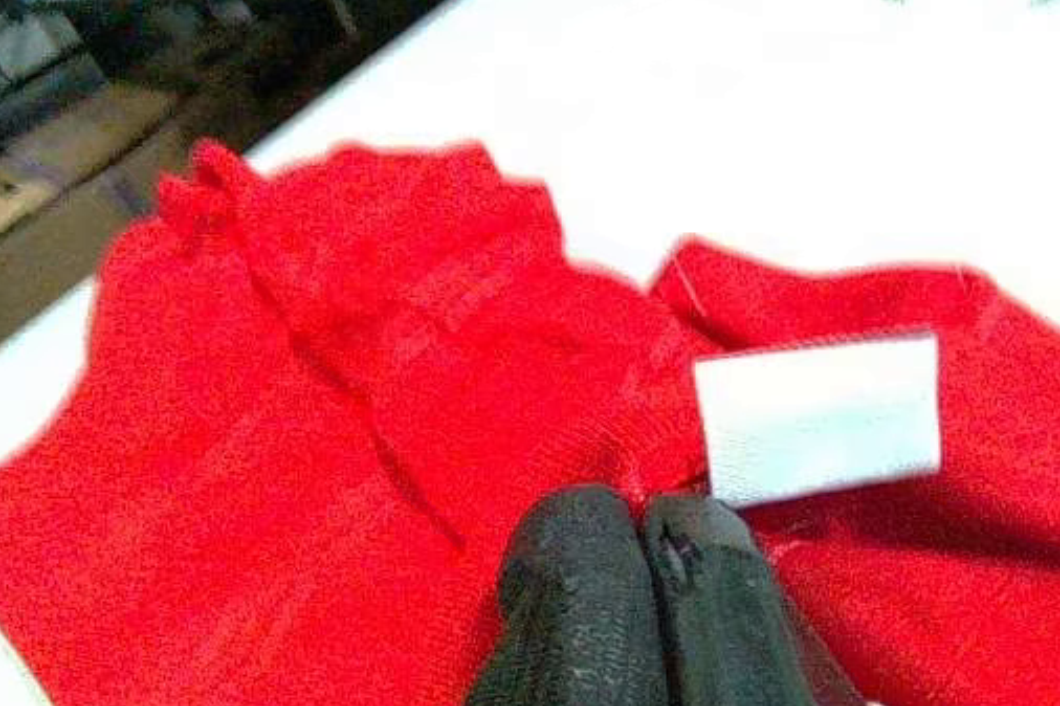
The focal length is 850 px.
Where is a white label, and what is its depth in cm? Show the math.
Location: (818, 415)
Opposite edges: (703, 435), (940, 406)
Size in the image = √((940 − 703)² + (435 − 406)²) = 239 px
Physical size ≈ 2.9 cm
Depth = focal length × physical size ÷ size in the image = 850 × 2.9 ÷ 239 = 10.3 cm
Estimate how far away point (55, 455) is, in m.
0.29
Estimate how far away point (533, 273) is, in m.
0.24
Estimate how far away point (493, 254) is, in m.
0.25
